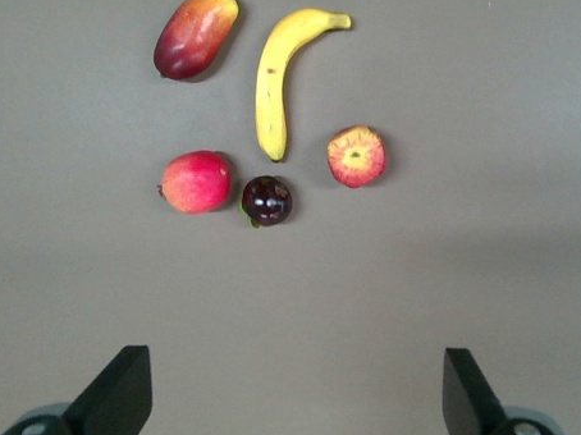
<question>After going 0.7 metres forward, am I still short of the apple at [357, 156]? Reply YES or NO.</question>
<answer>NO</answer>
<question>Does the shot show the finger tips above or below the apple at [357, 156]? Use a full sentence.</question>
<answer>The finger tips appear below the apple at [357, 156] in the shot.</answer>
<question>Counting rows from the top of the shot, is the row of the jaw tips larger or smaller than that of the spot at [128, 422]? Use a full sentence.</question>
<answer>The row number is smaller for the jaw tips.</answer>
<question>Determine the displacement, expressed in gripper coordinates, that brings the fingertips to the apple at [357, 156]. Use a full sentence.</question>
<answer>The hand-frame displacement from the fingertips to the apple at [357, 156] is 0.043 metres to the right, 0.060 metres up and 0.392 metres forward.</answer>
